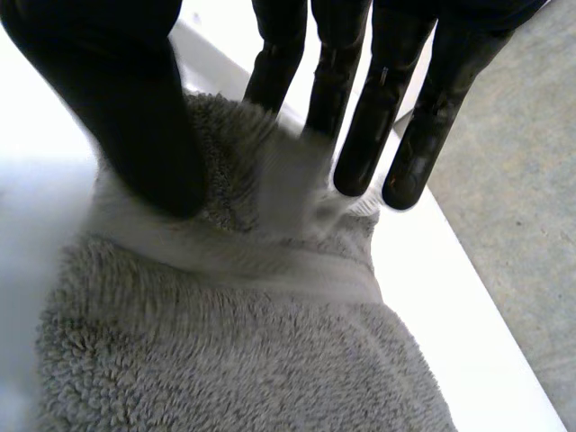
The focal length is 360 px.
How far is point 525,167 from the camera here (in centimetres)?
62.5

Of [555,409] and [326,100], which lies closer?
[326,100]

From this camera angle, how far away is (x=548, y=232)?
570 millimetres

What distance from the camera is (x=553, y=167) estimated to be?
0.594m

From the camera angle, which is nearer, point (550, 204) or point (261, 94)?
point (261, 94)

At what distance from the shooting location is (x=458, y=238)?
2.190ft

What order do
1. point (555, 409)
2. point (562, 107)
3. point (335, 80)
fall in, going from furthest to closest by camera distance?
point (562, 107), point (555, 409), point (335, 80)

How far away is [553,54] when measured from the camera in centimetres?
65.3

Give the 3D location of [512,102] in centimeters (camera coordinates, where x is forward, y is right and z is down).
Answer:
(67.9, 44.0, -21.4)

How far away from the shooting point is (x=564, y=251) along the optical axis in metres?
0.547

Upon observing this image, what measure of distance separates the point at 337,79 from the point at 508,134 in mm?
665

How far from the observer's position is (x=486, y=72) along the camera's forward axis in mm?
740

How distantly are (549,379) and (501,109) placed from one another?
1.582 feet

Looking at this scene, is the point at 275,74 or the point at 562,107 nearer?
the point at 275,74

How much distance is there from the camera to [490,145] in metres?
0.684

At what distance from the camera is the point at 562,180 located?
1.899 feet

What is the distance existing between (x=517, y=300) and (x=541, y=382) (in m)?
0.120

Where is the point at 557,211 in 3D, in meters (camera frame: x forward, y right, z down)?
(0.570, 0.443, -0.002)

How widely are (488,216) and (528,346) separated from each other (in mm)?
224

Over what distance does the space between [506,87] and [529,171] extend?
192mm

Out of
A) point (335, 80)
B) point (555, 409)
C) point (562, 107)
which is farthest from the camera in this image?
point (562, 107)

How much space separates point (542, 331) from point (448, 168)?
1.114ft

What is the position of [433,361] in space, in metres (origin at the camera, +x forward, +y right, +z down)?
(0.293, 0.123, 0.123)
